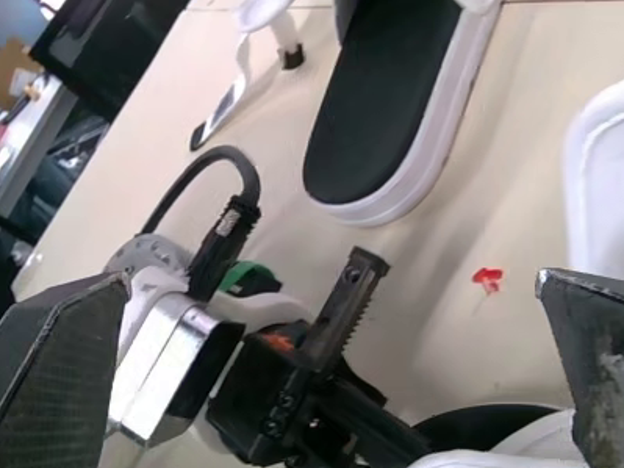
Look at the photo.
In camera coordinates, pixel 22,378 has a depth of 64 millimetres.
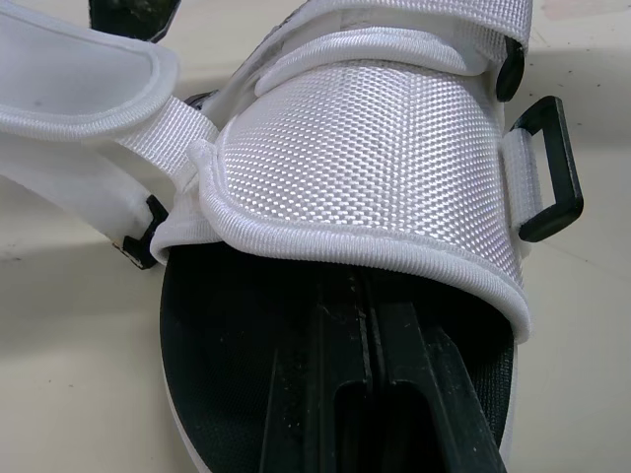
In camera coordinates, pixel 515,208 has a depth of 90 millimetres.
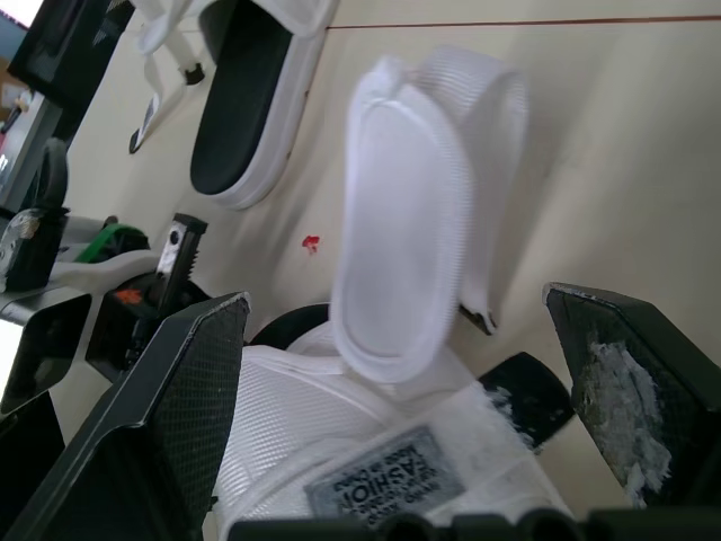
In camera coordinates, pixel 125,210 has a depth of 404 millimetres.
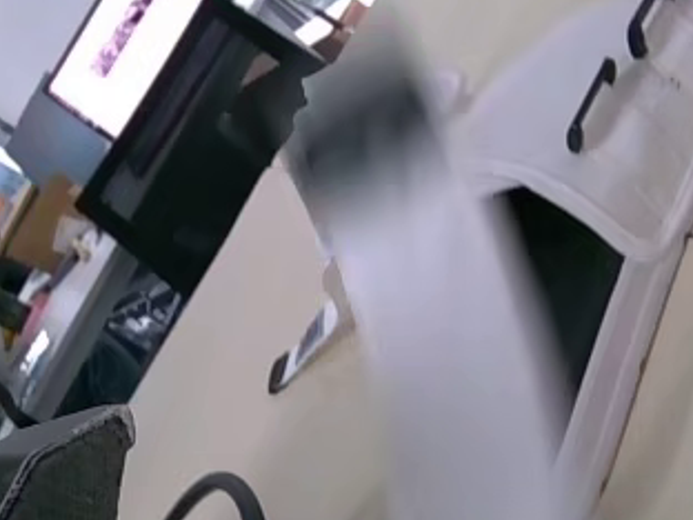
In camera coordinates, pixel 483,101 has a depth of 350 millimetres.
